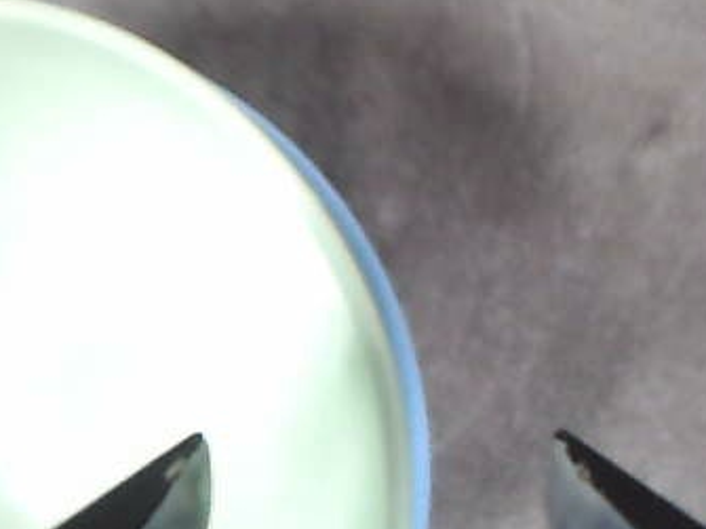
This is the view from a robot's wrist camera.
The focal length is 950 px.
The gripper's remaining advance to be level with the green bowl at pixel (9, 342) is 2.4 in.
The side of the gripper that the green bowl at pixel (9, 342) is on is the left.
